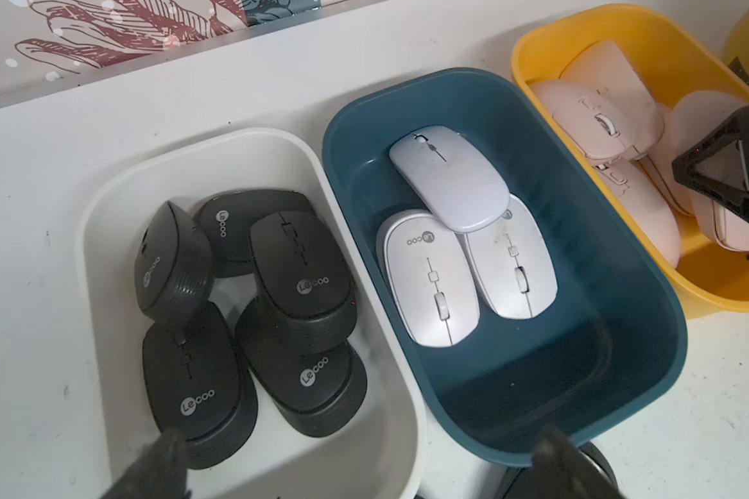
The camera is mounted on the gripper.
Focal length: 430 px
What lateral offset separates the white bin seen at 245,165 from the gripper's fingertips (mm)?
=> My estimate is 85 millimeters left.
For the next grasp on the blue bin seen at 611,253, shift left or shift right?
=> For the blue bin seen at 611,253, it's right.
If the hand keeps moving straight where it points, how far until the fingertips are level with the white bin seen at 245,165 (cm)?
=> Around 24.5 centimeters to go.
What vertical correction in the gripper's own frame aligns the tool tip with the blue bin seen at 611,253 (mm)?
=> The gripper should go 73 millimeters down.
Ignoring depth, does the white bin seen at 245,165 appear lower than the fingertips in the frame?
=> No.
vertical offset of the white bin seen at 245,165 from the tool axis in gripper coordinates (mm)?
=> It's 38 millimeters down.
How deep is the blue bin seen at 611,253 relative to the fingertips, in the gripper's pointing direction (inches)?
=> 7.2 inches or so.
